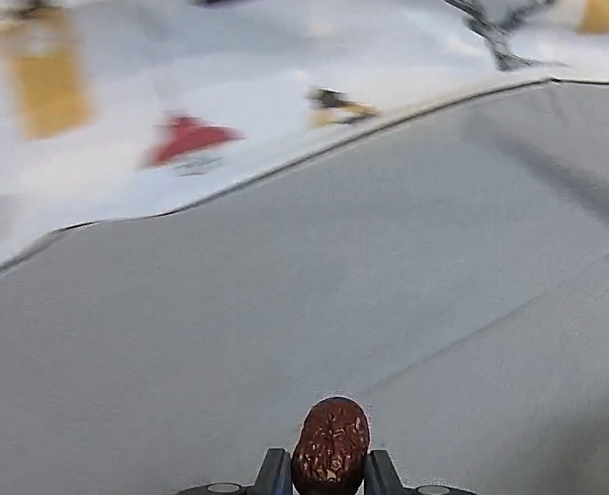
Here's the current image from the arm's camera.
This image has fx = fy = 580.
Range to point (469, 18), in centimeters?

roughly 56 cm

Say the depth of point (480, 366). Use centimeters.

roughly 33 cm

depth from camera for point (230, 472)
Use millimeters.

roughly 279 mm

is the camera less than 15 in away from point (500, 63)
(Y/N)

N

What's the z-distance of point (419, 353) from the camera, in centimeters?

roughly 33 cm

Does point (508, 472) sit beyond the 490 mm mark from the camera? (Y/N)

N

